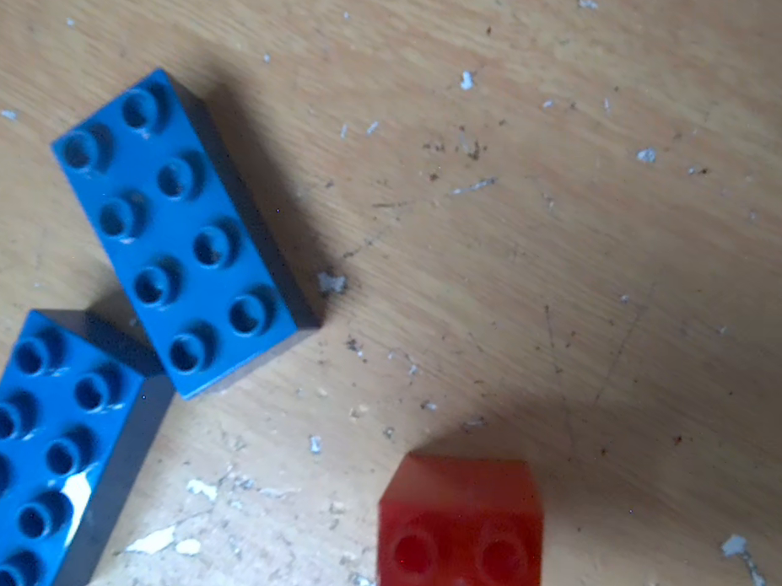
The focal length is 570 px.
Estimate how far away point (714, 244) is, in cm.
13.5
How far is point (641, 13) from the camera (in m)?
0.133
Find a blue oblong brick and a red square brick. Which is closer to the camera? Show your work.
Blue oblong brick: at (49, 462), depth ≈ 12.9 cm
Red square brick: at (457, 567), depth ≈ 10.5 cm
Comparison: 10.5 < 12.9
Closer to the camera: red square brick
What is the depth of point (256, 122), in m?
0.142
